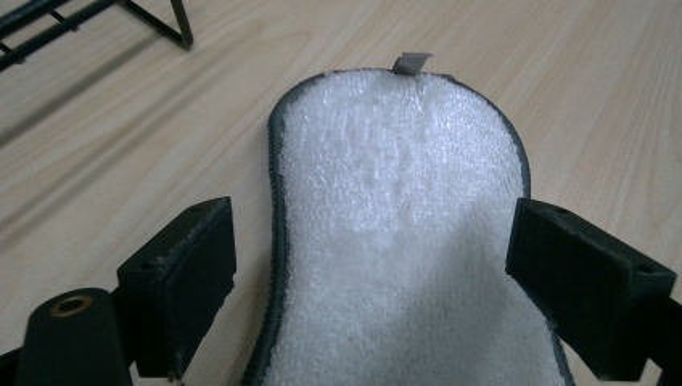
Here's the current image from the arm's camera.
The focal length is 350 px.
**Question:** Distance from camera to point 552,344: does it exceed 2 inches?
**Answer:** Yes.

**Question:** depth from camera for the insole at 402,242
Report lengths in inches. Just the number.
**Answer:** 4.0

**Question:** point 595,53 vs point 28,361, which is further away
**Answer:** point 595,53

**Question:** How far is the insole at 402,242 away from point 430,309? Report lengths in inches. Just the number.
**Answer:** 0.8

**Question:** Point 401,106 or point 639,44, which one's closer?
**Answer:** point 401,106

